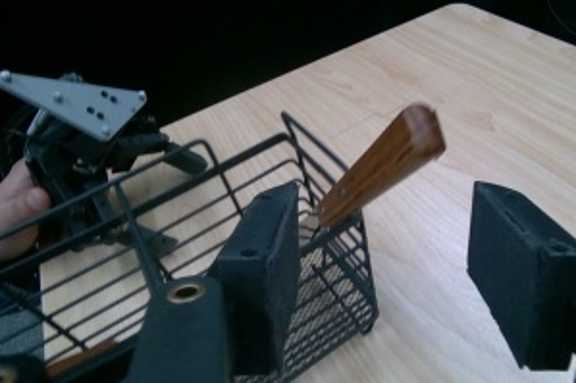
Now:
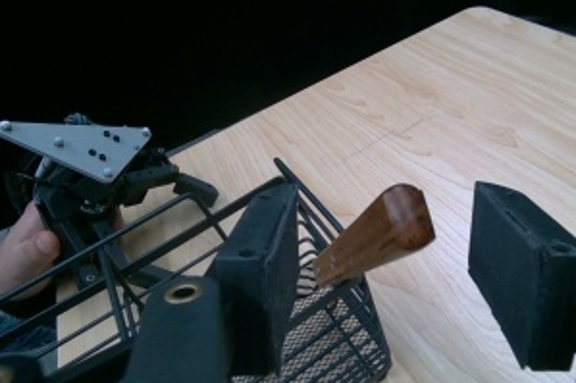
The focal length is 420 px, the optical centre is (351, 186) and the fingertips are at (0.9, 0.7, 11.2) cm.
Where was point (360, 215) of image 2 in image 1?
[375, 139]
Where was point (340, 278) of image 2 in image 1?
[346, 210]
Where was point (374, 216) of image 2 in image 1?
[393, 133]
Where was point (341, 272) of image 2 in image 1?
[350, 201]
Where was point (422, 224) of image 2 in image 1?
[437, 134]
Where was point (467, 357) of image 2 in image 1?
[446, 312]
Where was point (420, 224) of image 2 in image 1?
[435, 134]
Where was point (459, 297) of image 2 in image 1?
[440, 261]
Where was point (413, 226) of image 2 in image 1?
[428, 136]
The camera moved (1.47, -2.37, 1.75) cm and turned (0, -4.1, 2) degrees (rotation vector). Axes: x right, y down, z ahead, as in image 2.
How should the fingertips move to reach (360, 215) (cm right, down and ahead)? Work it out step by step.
In image 1: (375, 139)
Lens distortion: small
Without the rotation = (375, 139) rotated by (0, 4.1, -2) degrees = (404, 137)
Shift in y = 137 - 215 = -78 px
Pixels from centre = 137 - 186 = -49 px
Depth = (focal length * move down - pixels from centre * move ahead) / shift = (420 * (-2.37) - (-49) * 1.75) / (-78) = (-995.4 - (-85.75)) / (-78) = -909.65 / (-78) = 11.7 cm
Right of the camera = (x - centre x) * depth / focal length = (360 - 351) * 11.7 / 420 = 0.3 cm
Down from the camera = (y - centre y) * depth / focal length = (215 - 186) * 11.7 / 420 = 0.8 cm
From the fingertips = (right, down, depth) - fingertips = (0.3, 0.8, 11.7) - (0.9, 0.7, 11.2) = (-0.6, 0.1, 0.5) cm
Between the fingers? yes
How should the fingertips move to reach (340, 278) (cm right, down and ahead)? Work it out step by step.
In image 1: (346, 210)
Lens distortion: small
Without the rotation = (346, 210) rotated by (0, 4.1, -2) degrees = (377, 210)
Shift in y = 210 - 278 = -68 px
Pixels from centre = 210 - 186 = 24 px
Depth = (focal length * move down - pixels from centre * move ahead) / shift = (420 * (-2.37) - 24 * 1.75) / (-68) = (-995.4 - 42) / (-68) = -1037.4 / (-68) = 15.3 cm
Right of the camera = (x - centre x) * depth / focal length = (340 - 351) * 15.3 / 420 = -0.4 cm
Down from the camera = (y - centre y) * depth / focal length = (278 - 186) * 15.3 / 420 = 3.4 cm
From the fingertips = (right, down, depth) - fingertips = (-0.4, 3.4, 15.3) - (0.9, 0.7, 11.2) = (-1.3, 2.7, 4.1) cm
Between the fingers? no
